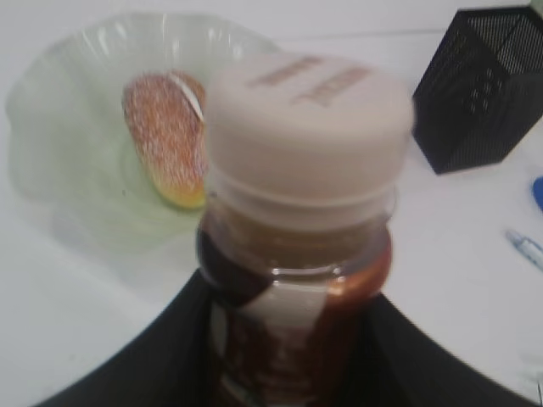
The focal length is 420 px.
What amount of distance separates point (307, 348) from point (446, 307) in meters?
0.248

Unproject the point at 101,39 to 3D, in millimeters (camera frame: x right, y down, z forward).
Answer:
(-134, -119, 332)

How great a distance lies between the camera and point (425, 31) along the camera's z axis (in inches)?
19.03

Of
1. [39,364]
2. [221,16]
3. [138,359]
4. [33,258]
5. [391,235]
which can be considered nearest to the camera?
[138,359]

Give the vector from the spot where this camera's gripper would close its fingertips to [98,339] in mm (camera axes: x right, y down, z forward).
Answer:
(-108, 60, 137)

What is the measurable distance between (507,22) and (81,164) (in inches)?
13.63

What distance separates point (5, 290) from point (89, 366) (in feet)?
0.248

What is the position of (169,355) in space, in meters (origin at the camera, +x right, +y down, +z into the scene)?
(-0.019, 0.030, 0.076)

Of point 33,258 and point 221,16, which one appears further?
point 221,16

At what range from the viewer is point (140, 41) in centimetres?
34.5

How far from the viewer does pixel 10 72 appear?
0.367 m

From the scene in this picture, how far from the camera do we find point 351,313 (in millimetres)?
90

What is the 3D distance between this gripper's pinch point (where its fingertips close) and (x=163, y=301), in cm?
17.7

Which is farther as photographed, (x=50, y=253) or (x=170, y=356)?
(x=50, y=253)

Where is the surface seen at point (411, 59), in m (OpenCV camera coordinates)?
(0.149, -0.140, 0.451)

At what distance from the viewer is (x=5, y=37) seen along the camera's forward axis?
38.9 centimetres

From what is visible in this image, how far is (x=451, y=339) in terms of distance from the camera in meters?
0.285

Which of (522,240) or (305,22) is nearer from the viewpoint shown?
(522,240)

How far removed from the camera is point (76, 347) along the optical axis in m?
0.254

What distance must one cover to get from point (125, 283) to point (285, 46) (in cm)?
28.8

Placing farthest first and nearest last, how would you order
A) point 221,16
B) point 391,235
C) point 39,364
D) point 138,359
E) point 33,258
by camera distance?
point 221,16 > point 391,235 > point 33,258 > point 39,364 > point 138,359

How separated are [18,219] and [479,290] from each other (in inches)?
13.16

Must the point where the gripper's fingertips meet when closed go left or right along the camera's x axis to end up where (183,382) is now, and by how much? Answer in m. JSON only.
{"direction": "left", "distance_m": 0.018}

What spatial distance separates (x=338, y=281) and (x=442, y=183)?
30.4 centimetres

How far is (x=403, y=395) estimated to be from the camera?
66 mm

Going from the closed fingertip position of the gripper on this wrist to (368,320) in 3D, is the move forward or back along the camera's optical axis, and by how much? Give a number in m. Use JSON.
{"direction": "back", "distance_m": 0.031}

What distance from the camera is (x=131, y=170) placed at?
0.327 m
